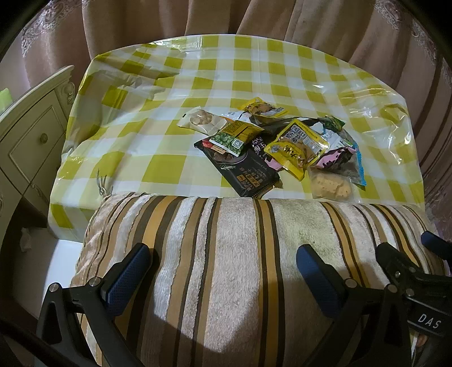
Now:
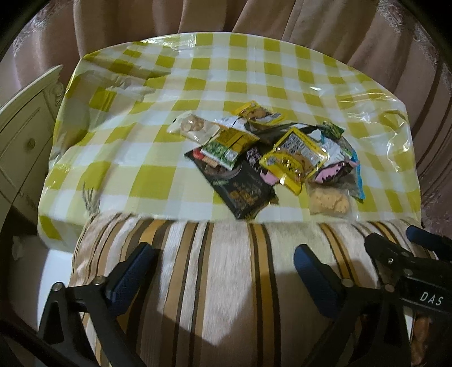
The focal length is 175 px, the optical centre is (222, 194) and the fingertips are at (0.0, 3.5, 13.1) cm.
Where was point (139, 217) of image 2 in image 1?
[152, 194]
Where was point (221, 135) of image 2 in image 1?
[228, 127]
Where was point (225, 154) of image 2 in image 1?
[231, 143]
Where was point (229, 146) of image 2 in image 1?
[235, 135]
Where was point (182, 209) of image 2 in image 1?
[192, 191]
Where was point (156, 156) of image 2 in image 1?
[167, 147]
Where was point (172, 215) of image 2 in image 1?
[183, 194]
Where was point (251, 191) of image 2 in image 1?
[256, 175]
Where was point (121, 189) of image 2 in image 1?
[134, 175]
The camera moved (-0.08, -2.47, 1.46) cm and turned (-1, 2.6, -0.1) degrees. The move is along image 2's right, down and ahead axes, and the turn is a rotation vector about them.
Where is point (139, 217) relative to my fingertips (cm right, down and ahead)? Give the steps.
In image 1: (152, 194)
Lens distortion: too large to triangulate
Estimated depth ≈ 15.0 cm
Right of the camera ≈ -7.8 cm
Down from the camera ≈ 2.1 cm
From the fingertips = (right, down, depth) − fingertips = (-7.8, 2.1, 15.0) − (0.0, 3.5, 13.1) = (-7.8, -1.4, 1.9) cm
Would the fingertips close on that exact spot? no
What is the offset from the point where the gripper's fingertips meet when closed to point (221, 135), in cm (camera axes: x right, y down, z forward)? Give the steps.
In image 1: (228, 127)
Lens distortion: too large to triangulate
Estimated depth ≈ 24.0 cm
Right of the camera ≈ -0.1 cm
Down from the camera ≈ -8.4 cm
From the fingertips = (right, down, depth) − fingertips = (-0.1, -8.4, 24.0) − (0.0, 3.5, 13.1) = (-0.1, -11.9, 10.9) cm
Would the fingertips close on that exact spot? no
